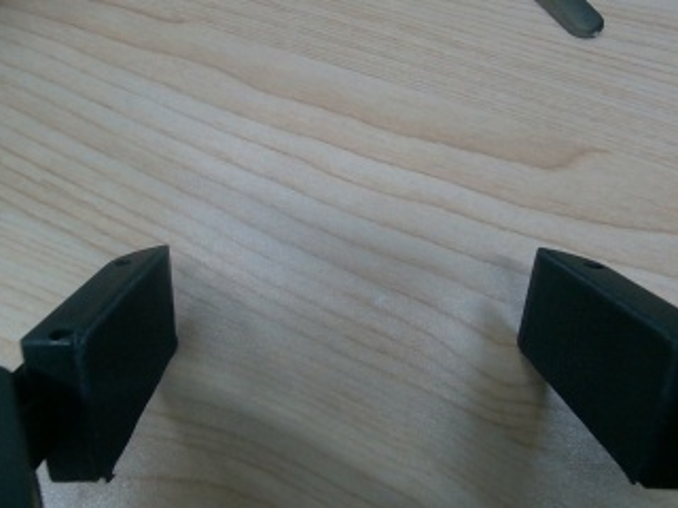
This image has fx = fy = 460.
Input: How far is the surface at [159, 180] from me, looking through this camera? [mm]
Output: 121 millimeters
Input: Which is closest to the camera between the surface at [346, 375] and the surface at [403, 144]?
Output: the surface at [346, 375]
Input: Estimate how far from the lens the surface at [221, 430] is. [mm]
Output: 93 millimeters
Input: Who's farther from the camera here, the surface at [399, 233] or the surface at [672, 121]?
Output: the surface at [672, 121]
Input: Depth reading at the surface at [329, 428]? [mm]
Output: 95 millimeters
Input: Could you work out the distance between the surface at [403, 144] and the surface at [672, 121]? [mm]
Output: 80 millimeters
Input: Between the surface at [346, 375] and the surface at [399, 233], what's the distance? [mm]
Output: 38 millimeters
